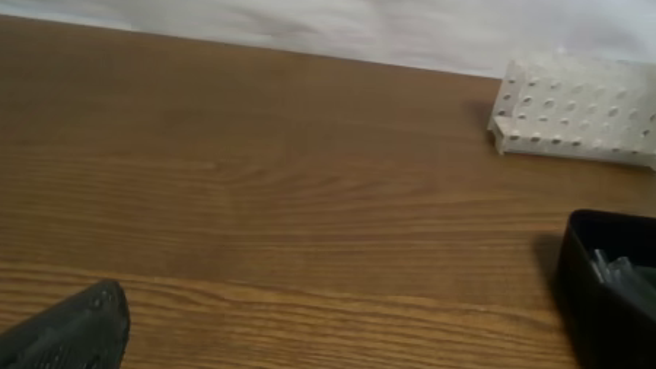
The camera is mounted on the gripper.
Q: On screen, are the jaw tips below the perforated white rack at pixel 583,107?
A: Yes.
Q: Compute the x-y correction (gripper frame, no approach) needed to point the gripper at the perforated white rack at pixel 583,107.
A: Right 201 mm / down 107 mm.
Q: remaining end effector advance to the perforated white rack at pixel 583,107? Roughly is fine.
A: Approx. 369 mm.
